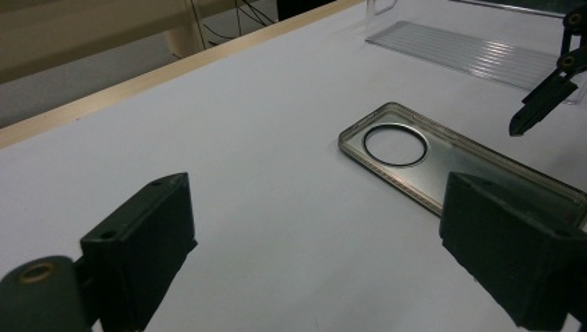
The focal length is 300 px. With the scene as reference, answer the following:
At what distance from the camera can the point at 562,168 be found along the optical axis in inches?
9.31

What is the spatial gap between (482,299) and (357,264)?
7.1cm

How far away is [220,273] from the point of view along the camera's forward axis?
192 millimetres

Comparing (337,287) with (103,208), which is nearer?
(337,287)

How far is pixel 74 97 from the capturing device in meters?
1.734

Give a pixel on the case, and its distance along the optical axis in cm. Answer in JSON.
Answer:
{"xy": [443, 162], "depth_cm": 24.8}

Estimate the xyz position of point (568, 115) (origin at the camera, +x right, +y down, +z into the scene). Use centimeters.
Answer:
(26.0, -4.8, 28.2)

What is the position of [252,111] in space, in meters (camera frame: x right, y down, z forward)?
(-0.044, -0.059, 0.323)

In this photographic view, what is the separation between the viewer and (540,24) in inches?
11.44

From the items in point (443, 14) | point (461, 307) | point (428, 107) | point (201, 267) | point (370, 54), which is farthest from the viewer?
point (370, 54)

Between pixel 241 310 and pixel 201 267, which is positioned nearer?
pixel 241 310

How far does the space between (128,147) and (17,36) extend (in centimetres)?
137.0

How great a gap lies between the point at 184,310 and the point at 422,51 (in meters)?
0.384

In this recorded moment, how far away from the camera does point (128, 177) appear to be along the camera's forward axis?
0.859 feet

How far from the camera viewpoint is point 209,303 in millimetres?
178

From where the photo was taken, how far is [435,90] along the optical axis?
32.8 cm

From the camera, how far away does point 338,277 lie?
0.185m

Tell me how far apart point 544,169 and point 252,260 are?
0.238 m
